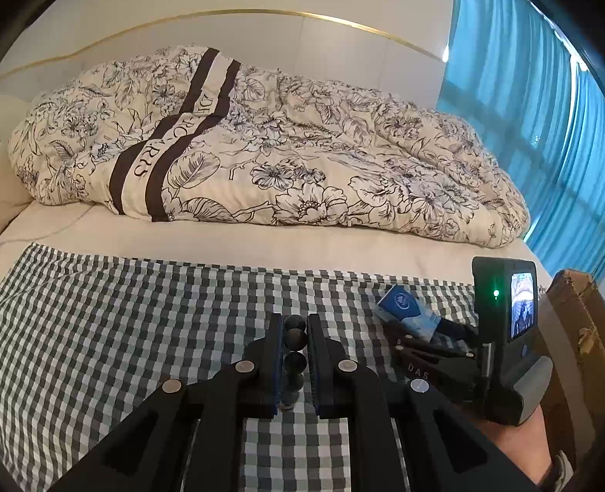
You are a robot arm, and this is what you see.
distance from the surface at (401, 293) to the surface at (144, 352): 27 cm
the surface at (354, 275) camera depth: 30 cm
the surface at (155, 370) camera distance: 16 cm
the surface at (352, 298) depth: 27 cm
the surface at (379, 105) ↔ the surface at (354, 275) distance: 56 cm
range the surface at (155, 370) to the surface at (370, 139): 66 cm
